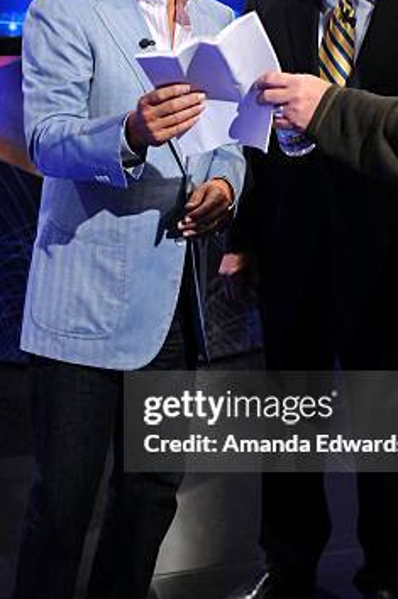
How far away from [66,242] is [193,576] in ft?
3.56

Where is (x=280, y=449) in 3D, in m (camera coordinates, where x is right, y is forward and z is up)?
(0.18, 2.75, -0.33)

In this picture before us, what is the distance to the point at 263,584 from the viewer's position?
2671 mm

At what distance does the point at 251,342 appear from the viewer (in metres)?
4.25

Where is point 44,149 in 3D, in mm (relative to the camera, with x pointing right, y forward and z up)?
(-241, 1935, 234)

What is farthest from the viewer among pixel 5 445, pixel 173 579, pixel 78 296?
pixel 5 445

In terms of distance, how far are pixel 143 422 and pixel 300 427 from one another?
3.60ft

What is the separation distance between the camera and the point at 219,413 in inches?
151

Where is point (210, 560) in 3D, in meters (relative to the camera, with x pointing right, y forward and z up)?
(0.03, 2.91, -0.61)

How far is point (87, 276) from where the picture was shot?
2056 millimetres

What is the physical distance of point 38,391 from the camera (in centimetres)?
214

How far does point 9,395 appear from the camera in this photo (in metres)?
3.94

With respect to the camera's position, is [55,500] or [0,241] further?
[0,241]

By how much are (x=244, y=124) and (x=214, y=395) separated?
7.22 feet

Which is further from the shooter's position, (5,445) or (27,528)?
(5,445)

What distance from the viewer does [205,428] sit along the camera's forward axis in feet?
12.4

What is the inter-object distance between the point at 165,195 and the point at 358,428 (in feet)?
3.63

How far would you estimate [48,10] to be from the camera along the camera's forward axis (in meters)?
1.95

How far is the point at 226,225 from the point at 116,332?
269 millimetres

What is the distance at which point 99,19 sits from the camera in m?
1.95

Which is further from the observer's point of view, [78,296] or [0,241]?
[0,241]

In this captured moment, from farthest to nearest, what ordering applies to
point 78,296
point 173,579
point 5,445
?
point 5,445, point 173,579, point 78,296

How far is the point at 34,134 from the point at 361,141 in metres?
0.53
